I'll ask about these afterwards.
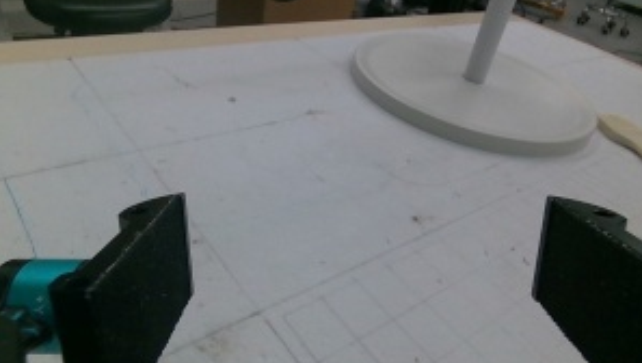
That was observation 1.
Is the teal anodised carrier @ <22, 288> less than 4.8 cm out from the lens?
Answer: No
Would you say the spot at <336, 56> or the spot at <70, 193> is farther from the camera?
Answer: spot at <336, 56>
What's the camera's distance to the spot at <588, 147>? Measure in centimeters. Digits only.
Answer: 37.7
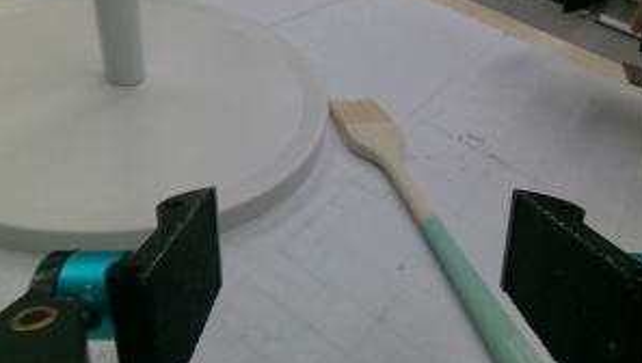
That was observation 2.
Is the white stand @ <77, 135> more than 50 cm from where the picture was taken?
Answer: No
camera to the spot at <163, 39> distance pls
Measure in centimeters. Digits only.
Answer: 27.6
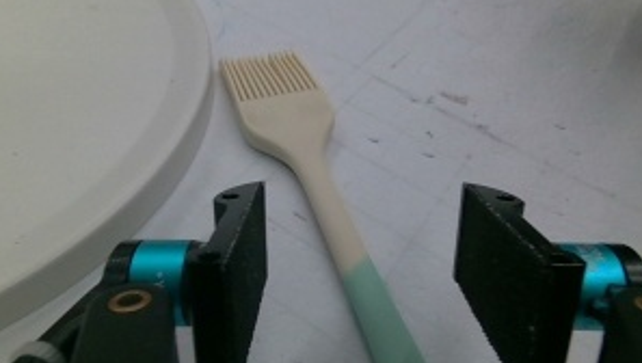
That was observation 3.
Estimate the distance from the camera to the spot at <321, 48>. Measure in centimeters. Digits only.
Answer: 20.1
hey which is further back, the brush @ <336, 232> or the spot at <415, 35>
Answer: spot at <415, 35>
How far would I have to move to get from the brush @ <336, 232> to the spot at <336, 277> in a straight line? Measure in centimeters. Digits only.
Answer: 1.3
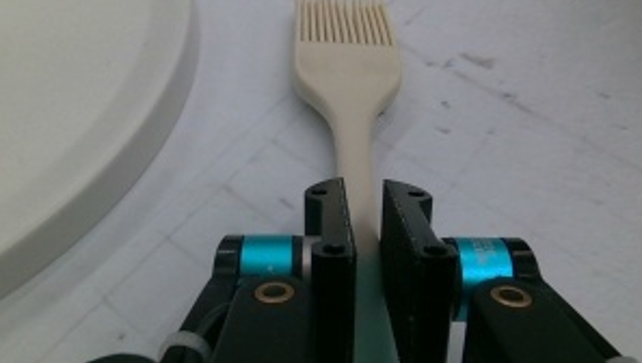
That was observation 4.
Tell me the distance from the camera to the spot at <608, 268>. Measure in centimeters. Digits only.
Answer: 11.5
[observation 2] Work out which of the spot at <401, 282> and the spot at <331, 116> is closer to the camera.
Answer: spot at <401, 282>
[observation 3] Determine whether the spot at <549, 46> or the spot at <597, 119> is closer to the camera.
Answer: spot at <597, 119>
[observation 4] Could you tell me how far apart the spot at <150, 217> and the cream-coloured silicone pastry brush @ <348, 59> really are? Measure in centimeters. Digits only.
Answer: 7.0
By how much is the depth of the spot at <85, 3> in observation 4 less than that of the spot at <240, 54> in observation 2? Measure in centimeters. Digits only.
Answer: 13.6
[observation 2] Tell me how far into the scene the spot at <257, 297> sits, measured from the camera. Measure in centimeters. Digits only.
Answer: 16.8
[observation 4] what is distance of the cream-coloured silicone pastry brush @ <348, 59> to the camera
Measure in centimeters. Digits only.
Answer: 13.6
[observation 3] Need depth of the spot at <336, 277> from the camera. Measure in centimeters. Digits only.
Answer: 12.7
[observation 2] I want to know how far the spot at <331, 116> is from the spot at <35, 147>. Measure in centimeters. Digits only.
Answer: 15.0
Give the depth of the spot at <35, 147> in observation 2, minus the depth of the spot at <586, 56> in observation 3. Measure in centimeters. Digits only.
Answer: -3.6
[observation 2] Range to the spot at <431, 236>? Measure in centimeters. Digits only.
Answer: 20.6
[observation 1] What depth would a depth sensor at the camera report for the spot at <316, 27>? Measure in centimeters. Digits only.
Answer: 50.9
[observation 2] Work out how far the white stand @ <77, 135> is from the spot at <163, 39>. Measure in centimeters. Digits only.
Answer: 10.3
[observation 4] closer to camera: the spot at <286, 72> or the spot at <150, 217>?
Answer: spot at <150, 217>
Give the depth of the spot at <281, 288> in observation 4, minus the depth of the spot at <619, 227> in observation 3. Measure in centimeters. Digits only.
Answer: -8.3
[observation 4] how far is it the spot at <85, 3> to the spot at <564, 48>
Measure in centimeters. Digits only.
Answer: 16.0
